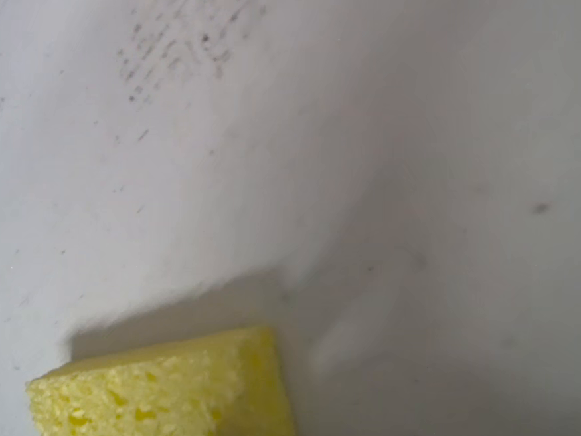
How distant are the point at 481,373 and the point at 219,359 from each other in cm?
5.1

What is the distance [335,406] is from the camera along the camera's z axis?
0.098m

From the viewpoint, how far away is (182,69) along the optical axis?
112 mm

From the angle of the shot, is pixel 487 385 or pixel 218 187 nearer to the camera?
pixel 487 385

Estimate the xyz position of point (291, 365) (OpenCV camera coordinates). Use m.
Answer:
(0.000, 0.032, 0.103)

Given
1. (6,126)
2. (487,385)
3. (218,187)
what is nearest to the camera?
(487,385)

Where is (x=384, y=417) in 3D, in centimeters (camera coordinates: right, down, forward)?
(1.9, 3.9, 9.4)

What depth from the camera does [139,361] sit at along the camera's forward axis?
0.102 m

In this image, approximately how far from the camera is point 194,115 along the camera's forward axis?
11.1 centimetres

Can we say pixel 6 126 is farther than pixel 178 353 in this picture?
Yes

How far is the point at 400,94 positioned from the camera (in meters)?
0.091

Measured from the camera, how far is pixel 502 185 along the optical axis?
8.3 centimetres

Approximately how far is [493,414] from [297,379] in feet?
0.129

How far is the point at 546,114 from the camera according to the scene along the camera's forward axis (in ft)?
0.264

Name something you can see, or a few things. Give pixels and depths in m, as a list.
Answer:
- flat yellow sponge (157,426): 0.099 m

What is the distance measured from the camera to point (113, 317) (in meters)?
0.125

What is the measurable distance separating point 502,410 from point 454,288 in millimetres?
22

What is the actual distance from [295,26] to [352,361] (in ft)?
0.226
